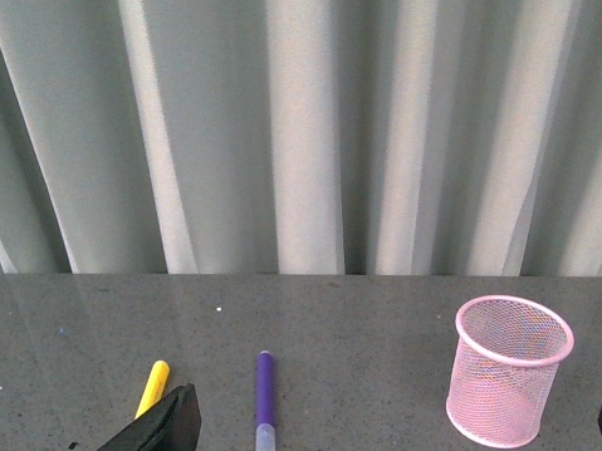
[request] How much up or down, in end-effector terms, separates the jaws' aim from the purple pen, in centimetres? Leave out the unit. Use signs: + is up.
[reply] -23.3
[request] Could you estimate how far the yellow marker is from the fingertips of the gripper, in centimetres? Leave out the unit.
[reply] 40.4
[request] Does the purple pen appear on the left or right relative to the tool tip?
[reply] left
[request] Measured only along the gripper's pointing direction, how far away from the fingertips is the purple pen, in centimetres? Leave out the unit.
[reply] 24.0
